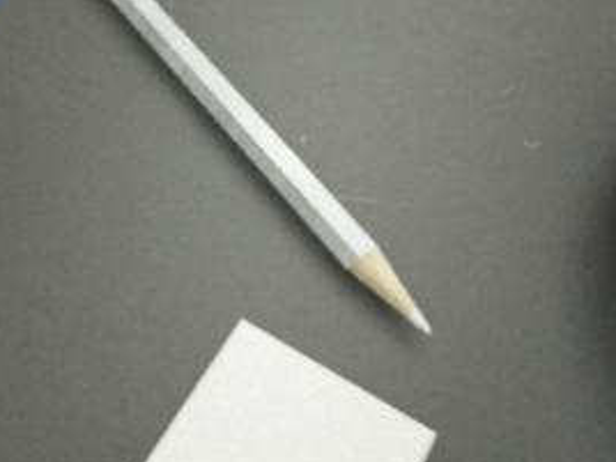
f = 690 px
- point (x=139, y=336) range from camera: 13.8 centimetres
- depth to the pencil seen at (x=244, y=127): 15.8 centimetres
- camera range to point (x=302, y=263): 15.2 centimetres
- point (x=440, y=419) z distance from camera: 13.9 centimetres
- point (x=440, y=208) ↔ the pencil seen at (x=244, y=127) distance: 4.9 centimetres
